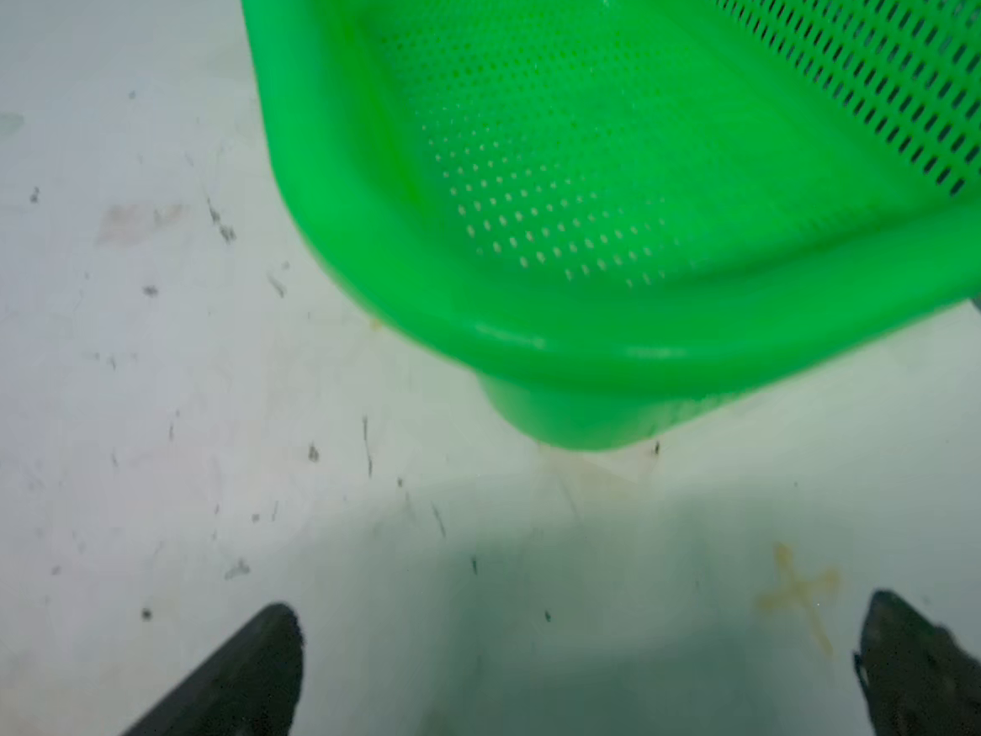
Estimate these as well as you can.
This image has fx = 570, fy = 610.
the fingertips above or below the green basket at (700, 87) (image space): below
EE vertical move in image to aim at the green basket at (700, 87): up
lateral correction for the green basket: right
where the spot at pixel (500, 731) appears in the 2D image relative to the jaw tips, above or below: below
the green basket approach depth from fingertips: 10.2 inches
